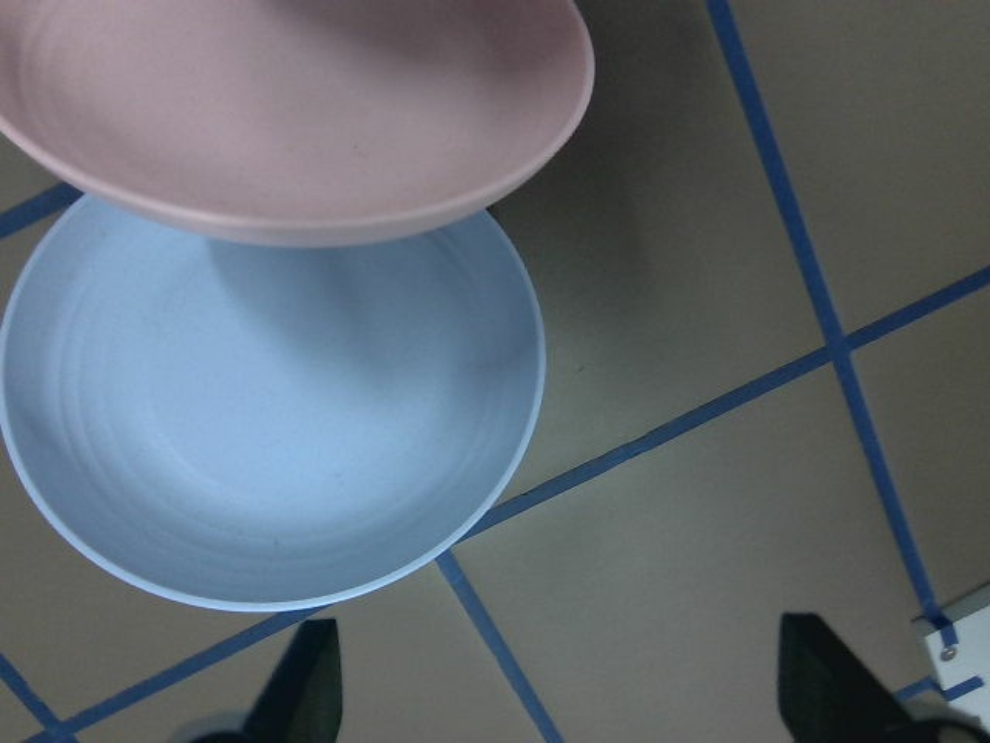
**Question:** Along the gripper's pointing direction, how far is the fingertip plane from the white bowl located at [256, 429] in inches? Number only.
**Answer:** 5.3

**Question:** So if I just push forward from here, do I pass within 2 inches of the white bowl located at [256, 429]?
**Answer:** No.

